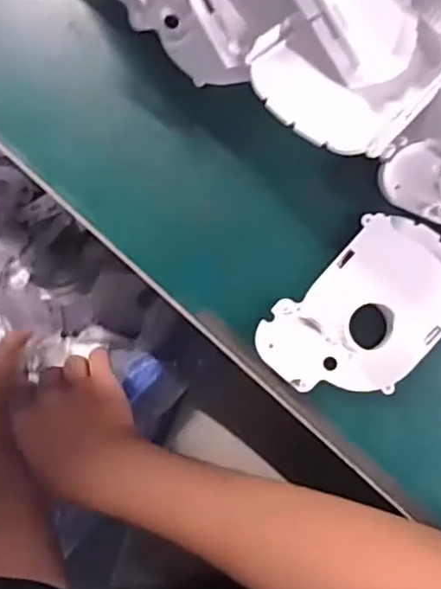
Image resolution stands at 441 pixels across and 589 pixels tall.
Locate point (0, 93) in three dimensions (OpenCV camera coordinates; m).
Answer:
(-0.113, -0.103, 0.331)

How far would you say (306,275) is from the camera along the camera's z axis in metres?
0.327

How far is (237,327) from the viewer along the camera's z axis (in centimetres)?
33.1

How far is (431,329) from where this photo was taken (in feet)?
1.029

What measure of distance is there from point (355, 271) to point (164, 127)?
0.123m

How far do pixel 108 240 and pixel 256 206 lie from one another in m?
0.079

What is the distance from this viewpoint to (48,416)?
400mm

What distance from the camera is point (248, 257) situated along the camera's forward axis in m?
0.333

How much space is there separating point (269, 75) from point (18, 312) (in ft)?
1.527

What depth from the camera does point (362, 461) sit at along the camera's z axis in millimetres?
321

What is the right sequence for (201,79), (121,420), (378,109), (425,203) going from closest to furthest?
(378,109) → (425,203) → (201,79) → (121,420)

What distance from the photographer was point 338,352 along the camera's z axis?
316mm

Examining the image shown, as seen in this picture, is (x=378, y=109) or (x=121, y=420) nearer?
(x=378, y=109)

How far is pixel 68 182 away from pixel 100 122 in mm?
35

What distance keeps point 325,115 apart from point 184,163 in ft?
0.328

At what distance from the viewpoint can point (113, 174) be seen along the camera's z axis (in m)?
0.330

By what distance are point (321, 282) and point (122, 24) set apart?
0.546ft

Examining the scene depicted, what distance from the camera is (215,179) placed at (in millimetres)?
332

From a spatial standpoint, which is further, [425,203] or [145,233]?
[145,233]

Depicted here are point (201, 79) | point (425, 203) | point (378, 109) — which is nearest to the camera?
point (378, 109)

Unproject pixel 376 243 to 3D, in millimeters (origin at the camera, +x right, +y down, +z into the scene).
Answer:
(78, -25, 316)

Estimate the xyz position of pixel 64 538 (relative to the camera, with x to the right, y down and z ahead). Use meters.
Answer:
(-0.162, 0.253, 0.639)

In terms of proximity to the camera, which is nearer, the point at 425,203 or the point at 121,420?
the point at 425,203
